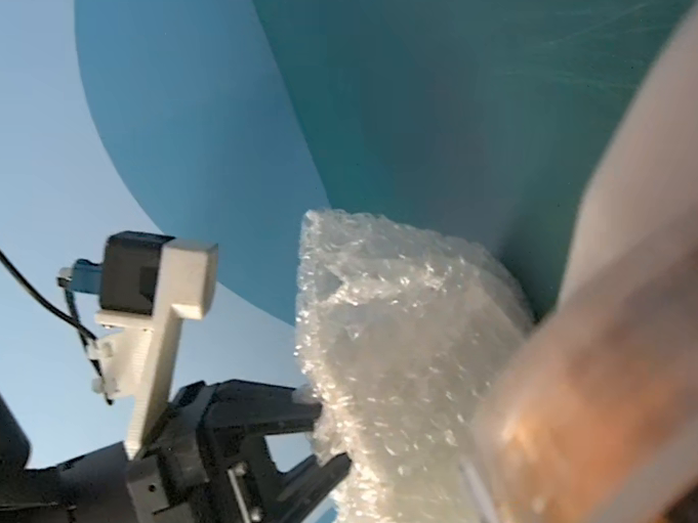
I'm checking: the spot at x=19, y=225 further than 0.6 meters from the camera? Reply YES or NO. YES
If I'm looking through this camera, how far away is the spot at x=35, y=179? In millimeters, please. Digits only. 794
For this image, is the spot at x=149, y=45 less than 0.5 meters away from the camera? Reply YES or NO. NO
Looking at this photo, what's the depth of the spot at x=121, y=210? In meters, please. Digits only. 0.803
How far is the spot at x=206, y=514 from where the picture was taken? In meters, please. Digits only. 0.318
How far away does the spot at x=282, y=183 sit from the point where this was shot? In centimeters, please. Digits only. 81.2
